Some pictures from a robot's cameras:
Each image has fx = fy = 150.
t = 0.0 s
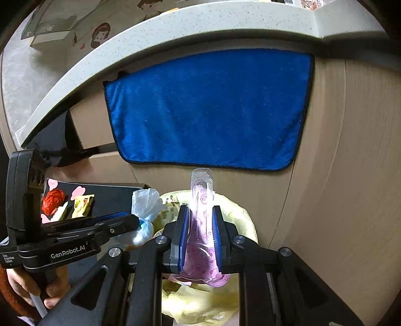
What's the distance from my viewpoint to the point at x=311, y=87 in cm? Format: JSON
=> {"value_cm": 17.4}
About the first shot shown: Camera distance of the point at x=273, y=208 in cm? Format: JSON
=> {"value_cm": 34.4}
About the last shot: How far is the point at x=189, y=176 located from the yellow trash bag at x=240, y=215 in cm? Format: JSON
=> {"value_cm": 14.1}
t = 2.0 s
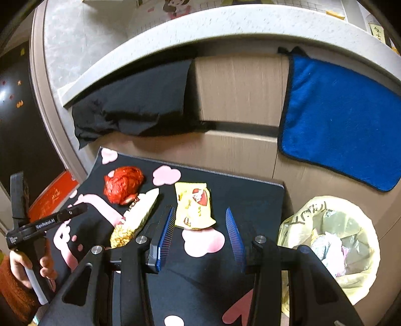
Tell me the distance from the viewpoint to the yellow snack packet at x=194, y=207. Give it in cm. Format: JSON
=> {"value_cm": 27.3}
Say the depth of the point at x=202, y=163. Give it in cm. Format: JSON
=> {"value_cm": 37.7}
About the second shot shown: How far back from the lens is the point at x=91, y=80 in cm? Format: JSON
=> {"value_cm": 32.7}
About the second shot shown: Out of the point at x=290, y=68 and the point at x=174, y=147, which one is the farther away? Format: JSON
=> {"value": "point at x=174, y=147"}
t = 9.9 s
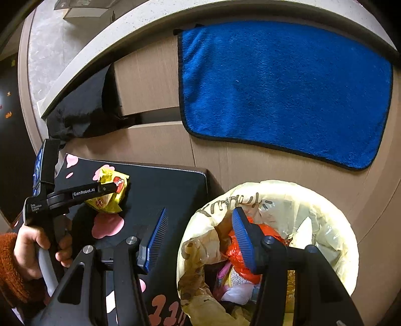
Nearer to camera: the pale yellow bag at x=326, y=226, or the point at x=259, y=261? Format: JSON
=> {"value": "point at x=259, y=261"}
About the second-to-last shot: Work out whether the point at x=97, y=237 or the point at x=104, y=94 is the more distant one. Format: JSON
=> {"value": "point at x=104, y=94"}
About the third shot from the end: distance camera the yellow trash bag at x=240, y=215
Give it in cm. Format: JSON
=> {"value_cm": 24.4}
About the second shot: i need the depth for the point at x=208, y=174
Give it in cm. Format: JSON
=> {"value_cm": 35.8}
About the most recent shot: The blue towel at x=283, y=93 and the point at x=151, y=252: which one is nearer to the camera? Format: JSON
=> {"value": "point at x=151, y=252"}
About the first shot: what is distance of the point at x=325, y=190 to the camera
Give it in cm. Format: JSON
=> {"value_cm": 20.9}
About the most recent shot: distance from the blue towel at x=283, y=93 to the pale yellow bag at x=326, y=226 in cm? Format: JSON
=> {"value_cm": 19.6}
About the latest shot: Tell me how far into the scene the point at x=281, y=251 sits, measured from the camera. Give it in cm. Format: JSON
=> {"value_cm": 6.4}
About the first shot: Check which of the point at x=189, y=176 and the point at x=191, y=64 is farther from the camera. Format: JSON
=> {"value": "point at x=189, y=176"}
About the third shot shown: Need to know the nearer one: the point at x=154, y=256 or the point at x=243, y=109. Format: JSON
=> {"value": "point at x=154, y=256"}
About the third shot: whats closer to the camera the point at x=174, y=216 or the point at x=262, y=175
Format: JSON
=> {"value": "point at x=174, y=216"}
